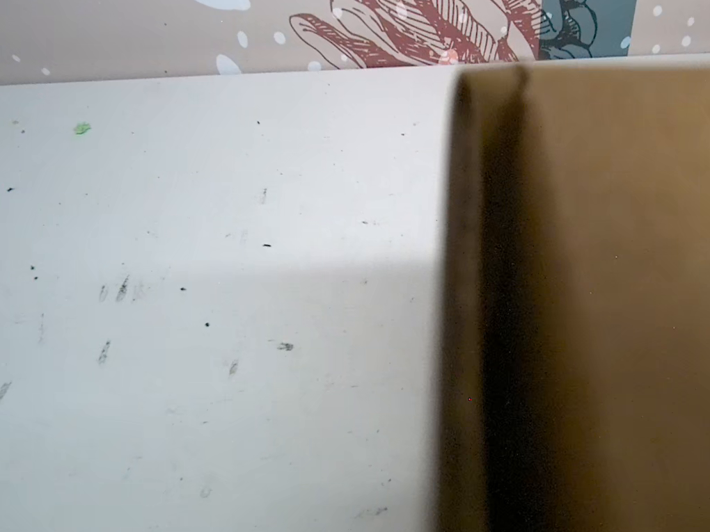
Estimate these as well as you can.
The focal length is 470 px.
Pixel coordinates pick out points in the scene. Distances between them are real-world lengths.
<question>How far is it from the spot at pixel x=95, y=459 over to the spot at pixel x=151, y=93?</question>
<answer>About 286 millimetres.</answer>
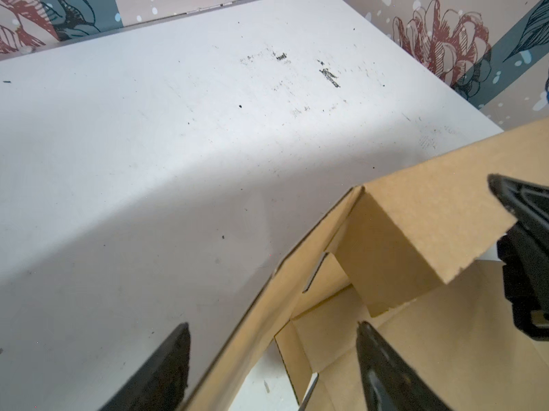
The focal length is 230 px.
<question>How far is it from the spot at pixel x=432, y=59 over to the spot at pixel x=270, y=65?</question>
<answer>About 480 millimetres.</answer>
